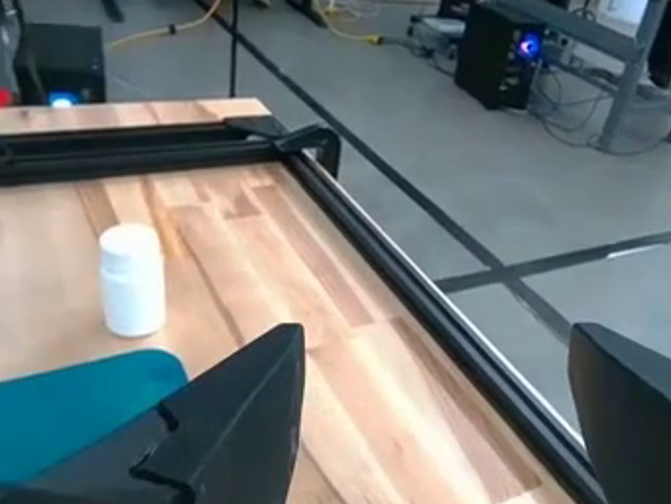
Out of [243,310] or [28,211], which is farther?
[28,211]

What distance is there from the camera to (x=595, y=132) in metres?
3.46

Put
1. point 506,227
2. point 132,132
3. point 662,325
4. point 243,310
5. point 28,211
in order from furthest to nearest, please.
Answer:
1. point 506,227
2. point 662,325
3. point 132,132
4. point 28,211
5. point 243,310

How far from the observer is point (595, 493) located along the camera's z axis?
0.36m

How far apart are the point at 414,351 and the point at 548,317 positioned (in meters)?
1.65

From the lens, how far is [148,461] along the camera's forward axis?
6.3 cm

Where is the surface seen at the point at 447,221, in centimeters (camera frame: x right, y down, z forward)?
(43.8, -11.8, 244.7)

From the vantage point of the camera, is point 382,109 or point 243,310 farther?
point 382,109

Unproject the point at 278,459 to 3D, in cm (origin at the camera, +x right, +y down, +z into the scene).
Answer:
(-0.8, 2.8, 8.8)

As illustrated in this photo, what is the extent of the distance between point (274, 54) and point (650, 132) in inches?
91.34

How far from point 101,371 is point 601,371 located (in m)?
0.30

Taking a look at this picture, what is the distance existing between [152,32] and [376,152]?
1.88 m

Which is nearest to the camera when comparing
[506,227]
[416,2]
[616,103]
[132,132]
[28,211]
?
[28,211]

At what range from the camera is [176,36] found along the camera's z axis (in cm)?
396.2

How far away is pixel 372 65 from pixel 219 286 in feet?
12.23

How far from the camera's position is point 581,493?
1.214 feet

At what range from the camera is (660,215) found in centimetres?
271.5

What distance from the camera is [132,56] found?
3.55 m

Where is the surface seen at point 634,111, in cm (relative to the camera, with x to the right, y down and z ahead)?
(176.7, -83.1, 361.6)

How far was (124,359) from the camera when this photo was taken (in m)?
0.35

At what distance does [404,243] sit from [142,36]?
244.4 cm

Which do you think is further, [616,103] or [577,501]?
[616,103]

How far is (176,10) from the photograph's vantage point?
4.43 meters
